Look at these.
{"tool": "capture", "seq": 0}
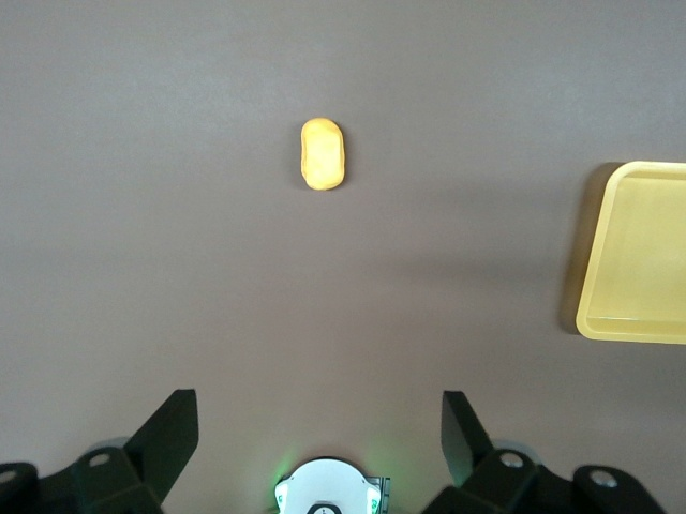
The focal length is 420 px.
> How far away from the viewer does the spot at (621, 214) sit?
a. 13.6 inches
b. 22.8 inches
b
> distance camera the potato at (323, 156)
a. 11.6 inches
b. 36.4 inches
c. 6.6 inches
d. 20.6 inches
d
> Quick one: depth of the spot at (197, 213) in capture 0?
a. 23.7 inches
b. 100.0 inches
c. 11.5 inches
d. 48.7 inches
a
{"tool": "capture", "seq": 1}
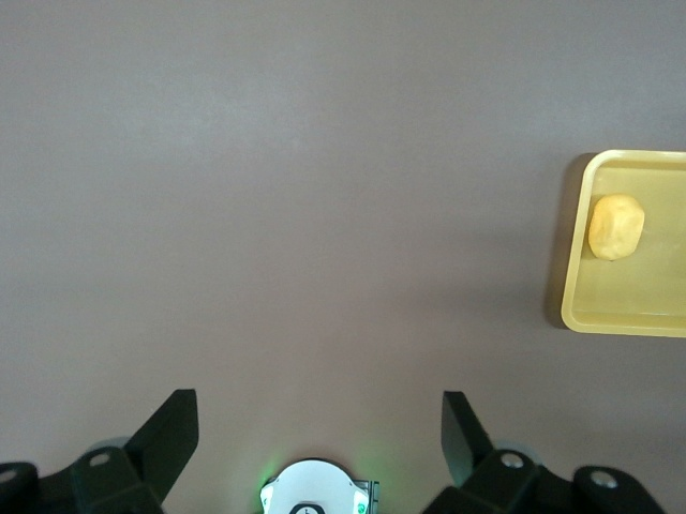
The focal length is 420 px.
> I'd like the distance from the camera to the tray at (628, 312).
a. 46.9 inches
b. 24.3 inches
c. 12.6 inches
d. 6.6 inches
b
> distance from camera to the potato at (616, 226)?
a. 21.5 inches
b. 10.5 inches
a
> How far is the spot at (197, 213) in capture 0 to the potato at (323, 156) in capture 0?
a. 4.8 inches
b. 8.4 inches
b
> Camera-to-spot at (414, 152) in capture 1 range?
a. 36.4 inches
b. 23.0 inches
b
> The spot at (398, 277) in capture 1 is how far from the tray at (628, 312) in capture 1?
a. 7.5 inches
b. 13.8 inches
b
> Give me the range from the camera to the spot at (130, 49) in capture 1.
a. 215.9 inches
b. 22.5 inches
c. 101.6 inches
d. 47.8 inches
b
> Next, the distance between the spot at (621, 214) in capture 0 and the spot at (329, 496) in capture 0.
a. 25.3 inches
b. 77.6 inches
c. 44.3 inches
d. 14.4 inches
a
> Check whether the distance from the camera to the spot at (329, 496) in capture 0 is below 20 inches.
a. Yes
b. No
b
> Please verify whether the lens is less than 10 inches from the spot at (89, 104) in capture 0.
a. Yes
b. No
b
